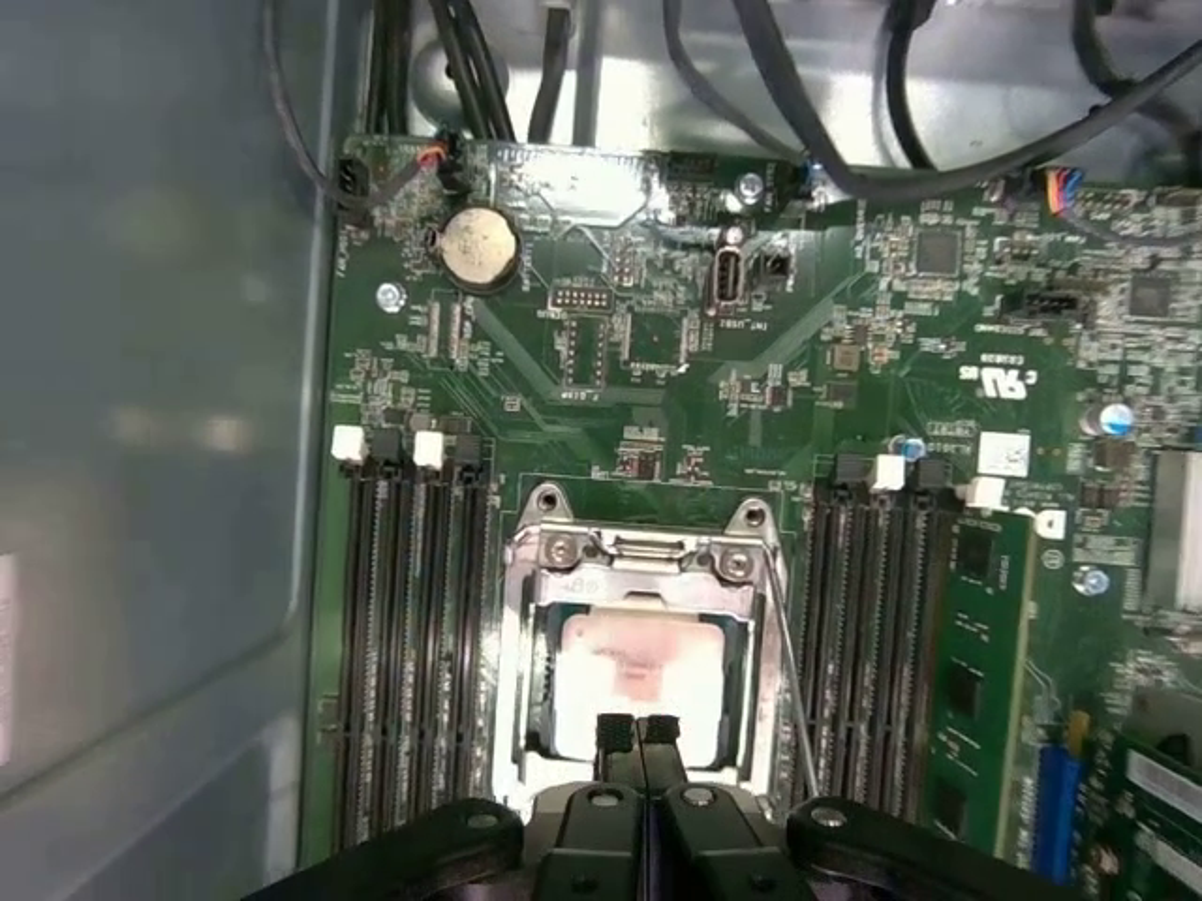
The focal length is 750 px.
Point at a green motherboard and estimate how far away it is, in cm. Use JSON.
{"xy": [941, 393], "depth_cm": 20.0}
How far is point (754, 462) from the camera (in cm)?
20.1
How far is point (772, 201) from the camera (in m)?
0.199
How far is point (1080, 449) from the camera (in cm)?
19.9
